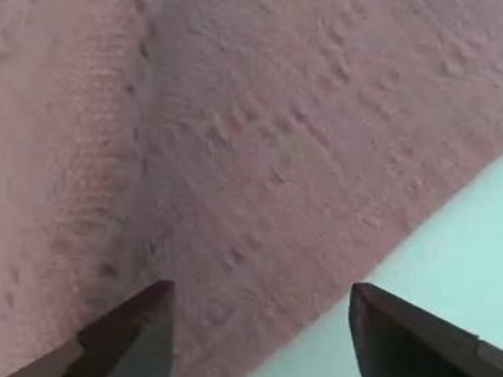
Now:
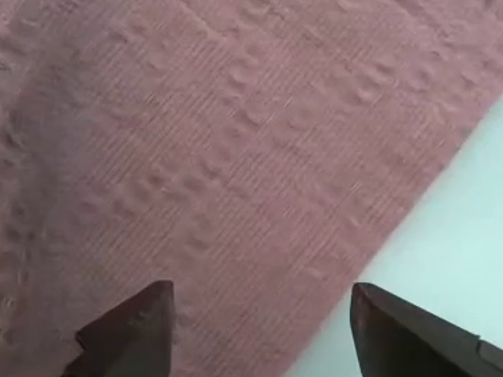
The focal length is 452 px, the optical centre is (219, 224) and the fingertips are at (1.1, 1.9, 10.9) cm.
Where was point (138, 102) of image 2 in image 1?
[245, 38]
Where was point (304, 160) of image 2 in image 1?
[385, 119]
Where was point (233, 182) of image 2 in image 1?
[316, 130]
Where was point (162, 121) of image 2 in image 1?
[263, 61]
